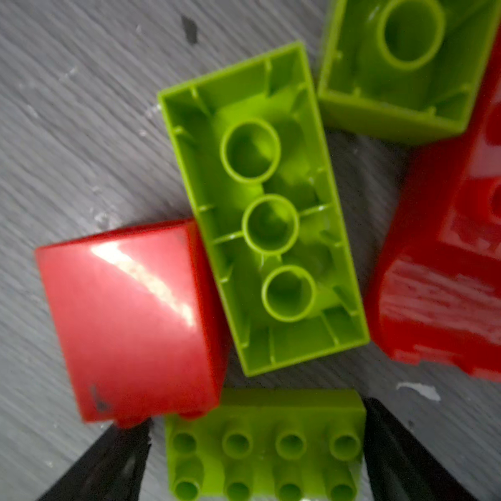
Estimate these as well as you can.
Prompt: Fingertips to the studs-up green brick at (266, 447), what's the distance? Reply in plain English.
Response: Measured at the fingertips, my distance to the studs-up green brick at (266, 447) is 1.0 cm.

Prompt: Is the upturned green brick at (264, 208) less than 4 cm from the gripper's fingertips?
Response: no

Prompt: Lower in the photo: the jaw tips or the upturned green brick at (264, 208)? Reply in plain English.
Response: The jaw tips are lower in the photo.

